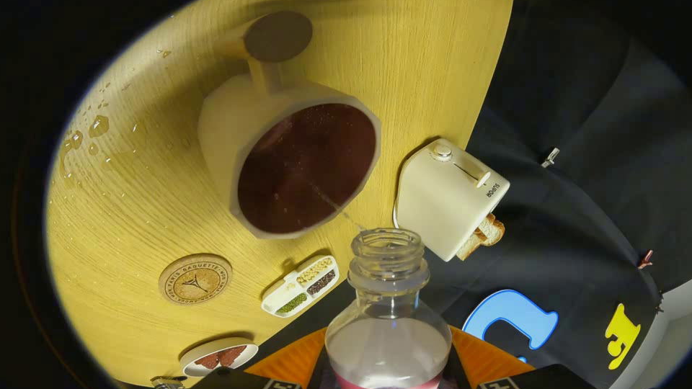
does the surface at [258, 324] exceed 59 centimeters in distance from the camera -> No.
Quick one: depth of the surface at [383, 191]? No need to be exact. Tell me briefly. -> Estimated at 40 centimeters.
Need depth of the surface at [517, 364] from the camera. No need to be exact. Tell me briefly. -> The camera is 5 centimeters from the surface at [517, 364].
